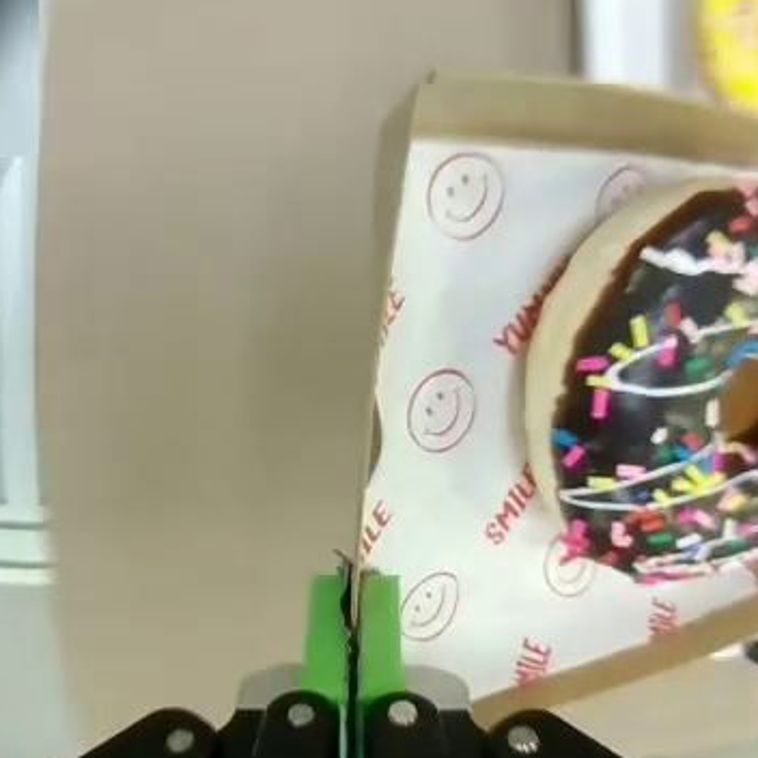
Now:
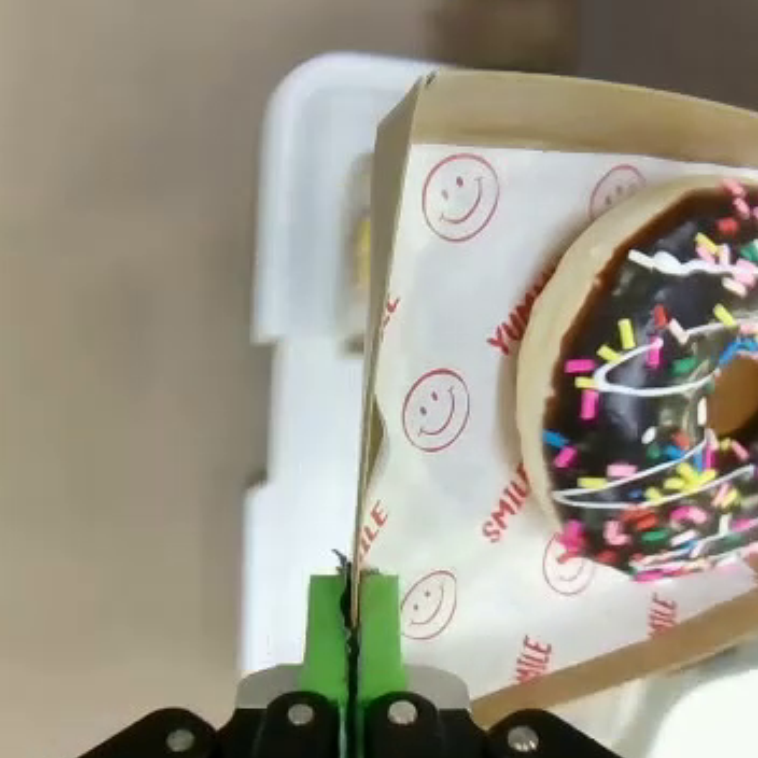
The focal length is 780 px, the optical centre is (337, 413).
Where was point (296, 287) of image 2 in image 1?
[621, 64]
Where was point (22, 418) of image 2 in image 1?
[246, 222]
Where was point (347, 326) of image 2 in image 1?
hidden
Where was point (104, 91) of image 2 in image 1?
out of view
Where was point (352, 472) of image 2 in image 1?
hidden
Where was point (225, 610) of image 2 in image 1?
hidden
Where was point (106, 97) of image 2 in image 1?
out of view
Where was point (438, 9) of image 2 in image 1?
out of view
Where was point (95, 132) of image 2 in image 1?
out of view
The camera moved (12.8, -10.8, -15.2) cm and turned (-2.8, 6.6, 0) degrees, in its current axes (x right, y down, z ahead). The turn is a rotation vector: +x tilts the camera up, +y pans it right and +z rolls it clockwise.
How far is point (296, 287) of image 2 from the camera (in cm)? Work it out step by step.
In image 1: (621, 64)
Lens distortion: too large to triangulate
Depth by eye ~ 49.9 cm
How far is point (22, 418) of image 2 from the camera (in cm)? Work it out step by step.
In image 1: (246, 222)
Lens distortion: too large to triangulate
Depth by eye ~ 49.0 cm
